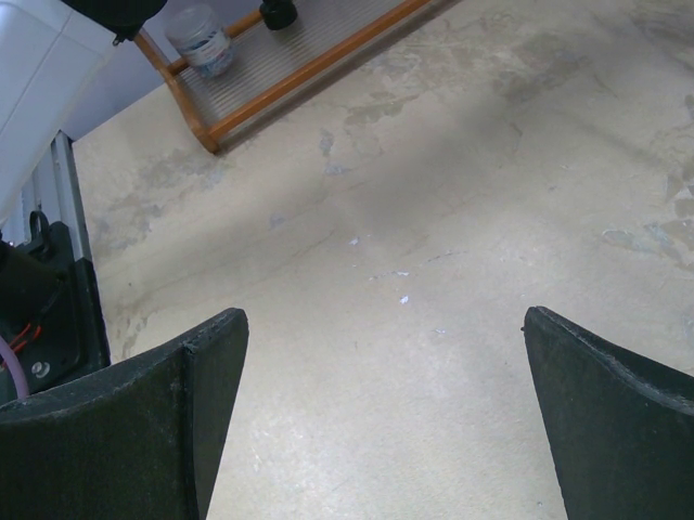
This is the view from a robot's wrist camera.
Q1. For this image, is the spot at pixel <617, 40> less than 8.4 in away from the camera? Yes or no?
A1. No.

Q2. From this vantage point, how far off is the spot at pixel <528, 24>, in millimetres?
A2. 442 mm.

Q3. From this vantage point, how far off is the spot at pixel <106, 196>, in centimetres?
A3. 54.8 cm.

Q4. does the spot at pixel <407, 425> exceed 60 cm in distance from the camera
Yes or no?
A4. No.

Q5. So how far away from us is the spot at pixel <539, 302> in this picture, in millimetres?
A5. 297 mm.

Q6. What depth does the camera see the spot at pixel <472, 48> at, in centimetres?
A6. 45.3 cm.

